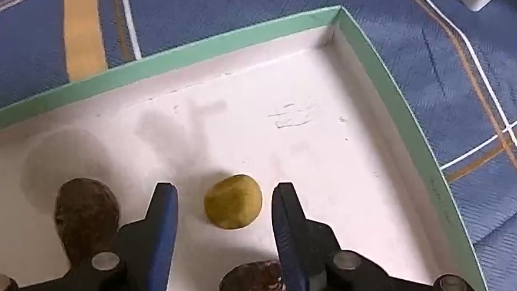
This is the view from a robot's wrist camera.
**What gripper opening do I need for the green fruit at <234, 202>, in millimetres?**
That'd be about 27 millimetres.

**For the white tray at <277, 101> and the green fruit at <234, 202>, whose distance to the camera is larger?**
The white tray, I'd say.

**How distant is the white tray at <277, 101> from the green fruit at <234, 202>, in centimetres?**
approx 6.5 centimetres

